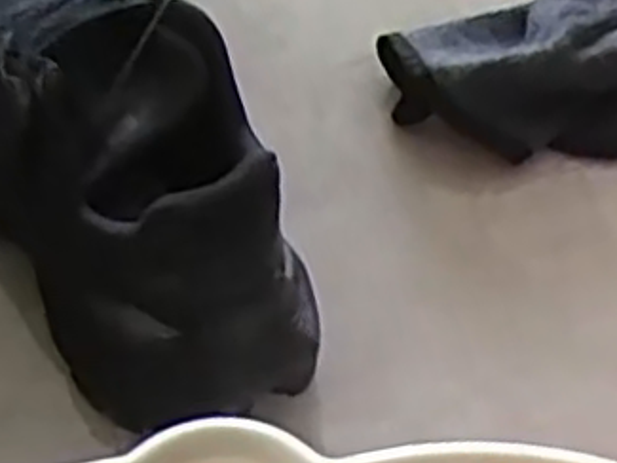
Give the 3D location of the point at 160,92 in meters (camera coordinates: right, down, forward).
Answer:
(-0.053, -0.050, 0.427)

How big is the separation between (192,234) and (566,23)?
23.7cm

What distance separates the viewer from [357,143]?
1.716 feet

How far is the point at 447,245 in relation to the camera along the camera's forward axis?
0.496 m

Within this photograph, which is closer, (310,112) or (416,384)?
(416,384)

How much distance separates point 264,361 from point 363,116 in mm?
171

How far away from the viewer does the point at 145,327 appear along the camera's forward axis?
1.311ft

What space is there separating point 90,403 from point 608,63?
0.266 m

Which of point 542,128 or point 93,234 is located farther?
point 542,128

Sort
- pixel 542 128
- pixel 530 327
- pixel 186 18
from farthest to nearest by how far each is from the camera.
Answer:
pixel 542 128
pixel 530 327
pixel 186 18

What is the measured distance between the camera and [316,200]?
0.499m

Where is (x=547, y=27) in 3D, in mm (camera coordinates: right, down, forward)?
(106, -91, 531)

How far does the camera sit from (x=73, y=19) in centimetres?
44.1

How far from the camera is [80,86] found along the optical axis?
0.431 metres

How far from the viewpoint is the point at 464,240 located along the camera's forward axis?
499 mm

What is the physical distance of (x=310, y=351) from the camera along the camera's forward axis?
40.8 cm

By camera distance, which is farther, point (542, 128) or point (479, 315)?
point (542, 128)

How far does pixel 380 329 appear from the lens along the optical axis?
465mm

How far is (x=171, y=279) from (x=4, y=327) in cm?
13.1

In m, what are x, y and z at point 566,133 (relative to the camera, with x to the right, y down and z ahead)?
(0.116, -0.044, 0.537)

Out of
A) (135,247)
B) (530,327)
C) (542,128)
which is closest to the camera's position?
(135,247)

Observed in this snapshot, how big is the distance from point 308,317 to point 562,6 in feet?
0.709

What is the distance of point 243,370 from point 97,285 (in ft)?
0.186
